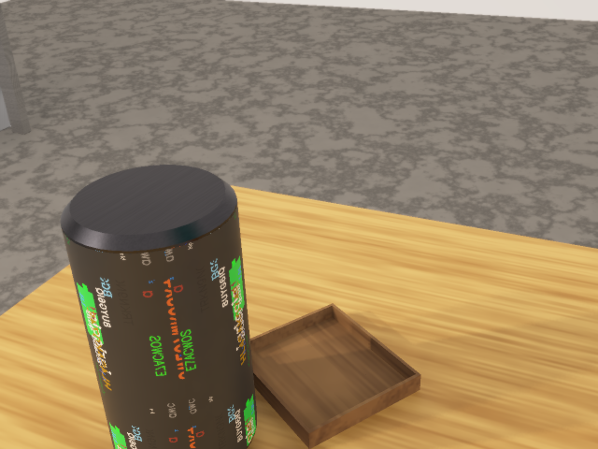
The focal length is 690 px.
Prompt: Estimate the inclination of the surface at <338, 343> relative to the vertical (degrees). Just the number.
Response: 90

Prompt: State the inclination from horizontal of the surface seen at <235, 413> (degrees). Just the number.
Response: 90

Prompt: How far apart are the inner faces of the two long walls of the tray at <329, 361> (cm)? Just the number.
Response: 6.2

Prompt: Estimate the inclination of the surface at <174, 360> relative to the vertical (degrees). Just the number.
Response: 0

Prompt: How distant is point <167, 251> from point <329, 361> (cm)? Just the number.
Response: 14.8

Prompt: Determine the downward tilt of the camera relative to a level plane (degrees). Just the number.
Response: 29

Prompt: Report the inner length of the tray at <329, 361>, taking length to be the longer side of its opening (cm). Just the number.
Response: 6.9

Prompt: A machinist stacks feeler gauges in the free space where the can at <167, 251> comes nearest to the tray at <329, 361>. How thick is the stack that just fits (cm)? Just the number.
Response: 0.7

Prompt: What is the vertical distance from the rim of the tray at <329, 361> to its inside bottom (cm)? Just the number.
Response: 0.8

